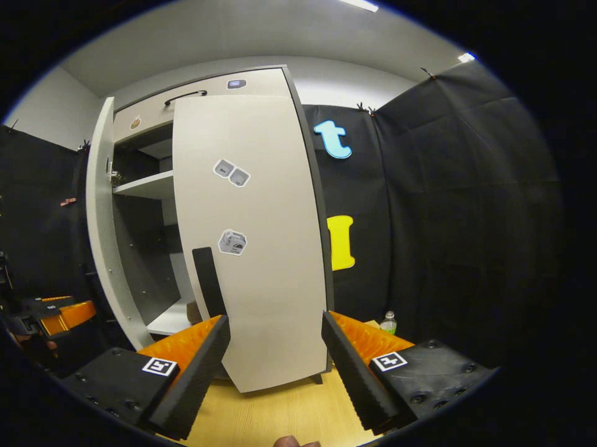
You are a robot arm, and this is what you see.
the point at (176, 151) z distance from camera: 27.9 cm
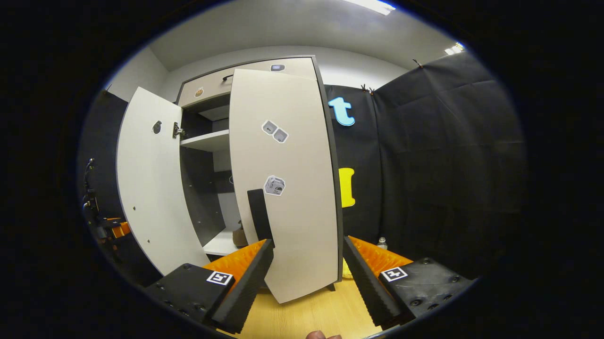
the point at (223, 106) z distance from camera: 46.1 cm
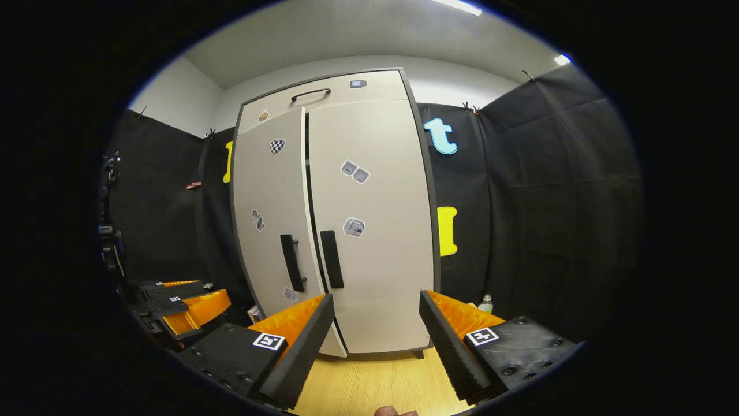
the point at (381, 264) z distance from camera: 38.6 cm
